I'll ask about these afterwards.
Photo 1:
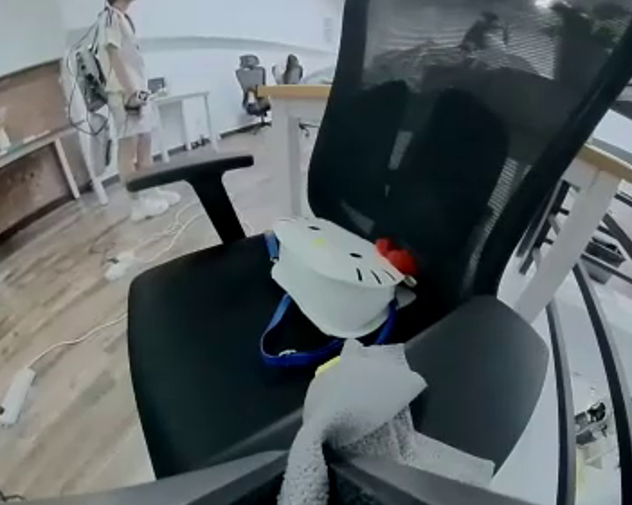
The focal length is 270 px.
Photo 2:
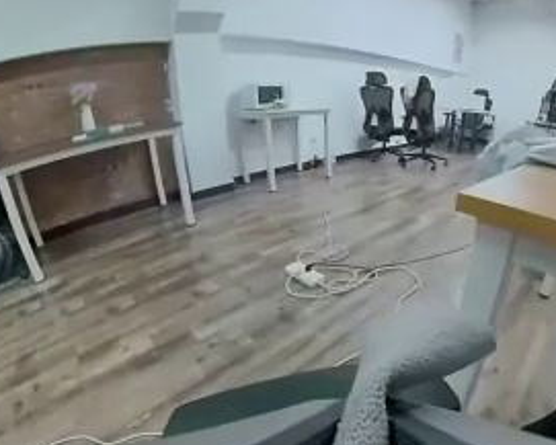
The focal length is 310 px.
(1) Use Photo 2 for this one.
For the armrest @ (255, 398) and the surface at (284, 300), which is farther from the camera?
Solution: surface at (284, 300)
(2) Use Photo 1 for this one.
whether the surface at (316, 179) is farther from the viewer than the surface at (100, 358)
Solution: Nope
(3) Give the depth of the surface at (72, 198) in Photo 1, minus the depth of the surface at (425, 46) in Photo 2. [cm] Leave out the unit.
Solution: -190.6
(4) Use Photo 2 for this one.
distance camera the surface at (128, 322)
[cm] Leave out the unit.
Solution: 139.6
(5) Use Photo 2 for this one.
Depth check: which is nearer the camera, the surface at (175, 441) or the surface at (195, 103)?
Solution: surface at (175, 441)
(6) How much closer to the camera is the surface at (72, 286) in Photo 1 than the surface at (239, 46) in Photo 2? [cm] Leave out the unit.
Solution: 168.5
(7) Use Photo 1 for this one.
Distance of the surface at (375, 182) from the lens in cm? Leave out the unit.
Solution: 46.7
